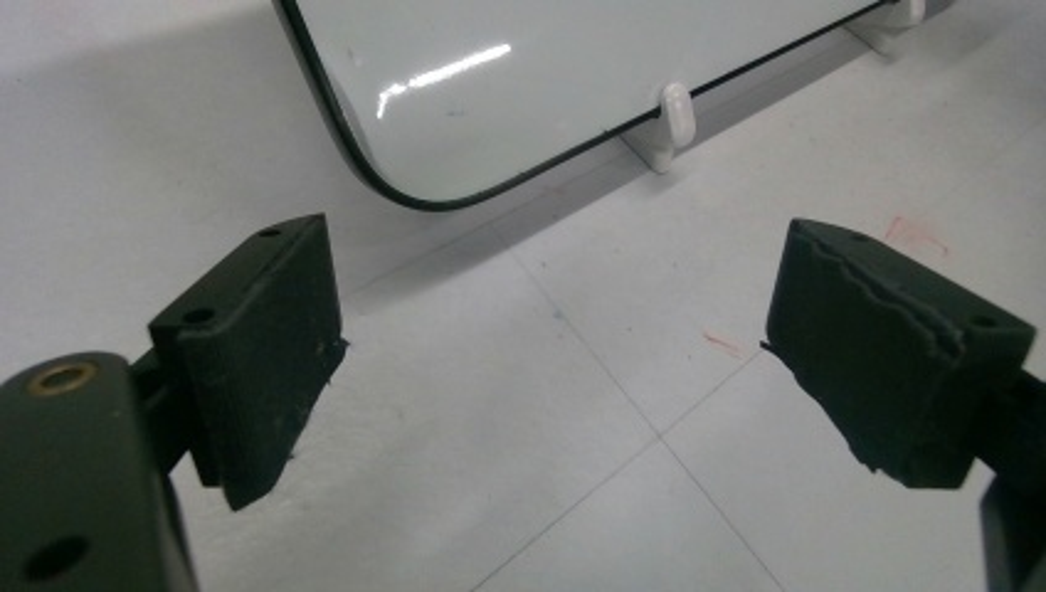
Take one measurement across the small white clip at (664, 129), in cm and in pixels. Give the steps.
Physical span: about 2.9 cm
Opposite edges: (639, 157), (690, 103)
Span in pixels = sqrt((690 - 639)^2 + (157 - 103)^2) = 74 px
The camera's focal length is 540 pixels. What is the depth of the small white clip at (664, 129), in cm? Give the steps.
Depth = focal length * physical span / span in pixels = 540 * 2.9 / 74 = 21.2 cm
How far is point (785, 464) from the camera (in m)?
0.165
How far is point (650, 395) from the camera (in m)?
0.169
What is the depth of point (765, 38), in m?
0.216
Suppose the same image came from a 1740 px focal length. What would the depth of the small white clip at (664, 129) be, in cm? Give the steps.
Depth = focal length * physical span / span in pixels = 1740 * 2.9 / 74 = 68.2 cm
